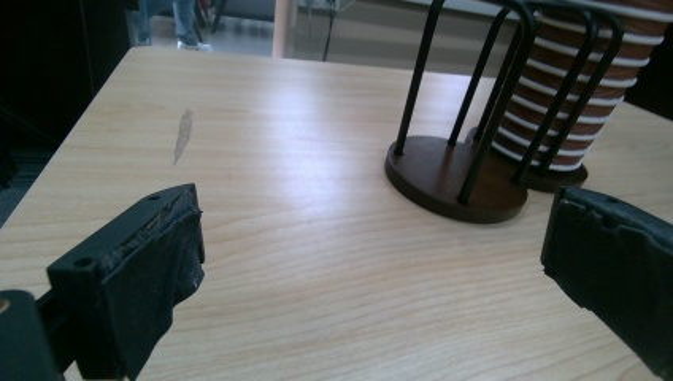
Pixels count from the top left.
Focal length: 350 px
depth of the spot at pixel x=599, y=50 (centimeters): 22.8
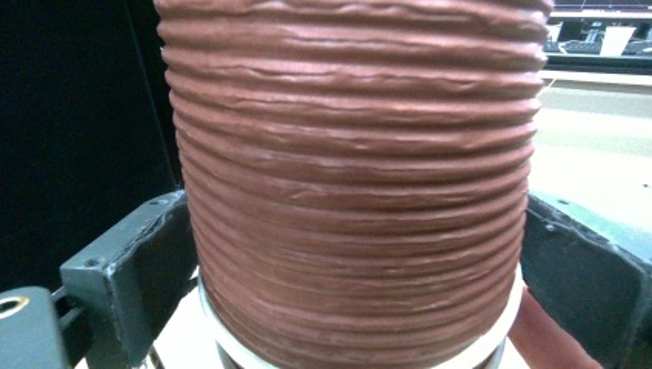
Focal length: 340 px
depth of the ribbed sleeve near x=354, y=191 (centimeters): 4.5
